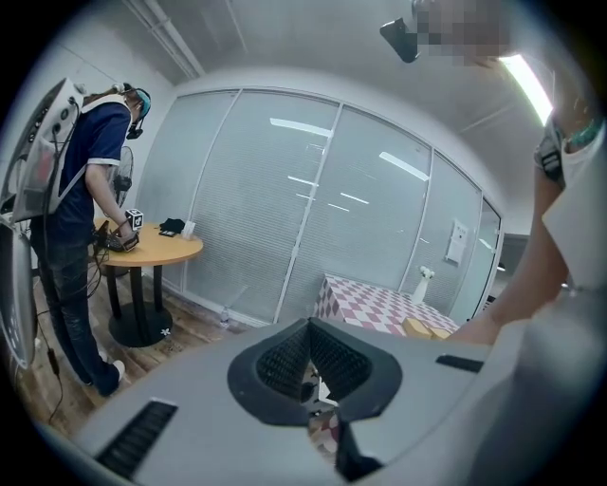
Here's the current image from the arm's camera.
Q1. distance from camera to the spot at (211, 252) in cm? Just the number.
A1. 120.0

Q2. Quick one: depth of the spot at (318, 241) in cm? Just the number.
A2. 118.9

Q3. How far is the spot at (353, 222) located from the spot at (273, 230) in cm? Just the number.
A3. 67.5

Q4. Depth of the spot at (216, 176) from the viewer in cm? Just the number.
A4. 112.2

Q5. Report the depth value at the spot at (197, 278). (in cm) Just the number.
A5. 123.0

